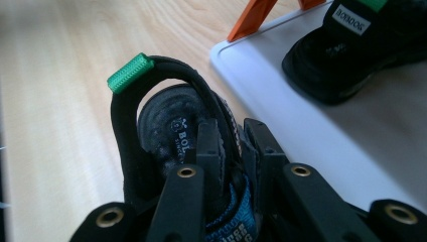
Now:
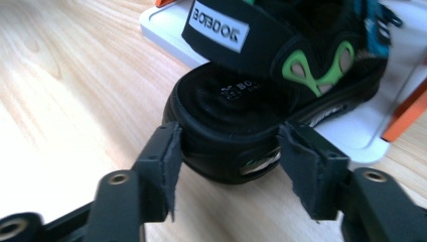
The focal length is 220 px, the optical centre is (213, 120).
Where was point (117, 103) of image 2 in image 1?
hidden
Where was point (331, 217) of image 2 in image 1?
on the gripper
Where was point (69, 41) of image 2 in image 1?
hidden
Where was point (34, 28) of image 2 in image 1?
[123, 45]
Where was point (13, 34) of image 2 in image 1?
[107, 49]
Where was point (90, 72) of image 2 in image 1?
hidden
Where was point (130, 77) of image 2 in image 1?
hidden
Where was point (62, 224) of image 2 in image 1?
on the gripper
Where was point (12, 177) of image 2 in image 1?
[96, 186]
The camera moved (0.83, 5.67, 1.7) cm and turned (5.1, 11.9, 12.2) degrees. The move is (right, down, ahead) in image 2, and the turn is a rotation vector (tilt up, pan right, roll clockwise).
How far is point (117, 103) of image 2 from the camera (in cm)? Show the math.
Match in image 1: hidden, so can't triangulate
Estimated depth ≈ 16.9 cm
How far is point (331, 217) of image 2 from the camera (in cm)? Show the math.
Match in image 1: it moves with the camera, so can't triangulate
Estimated depth ≈ 7.2 cm
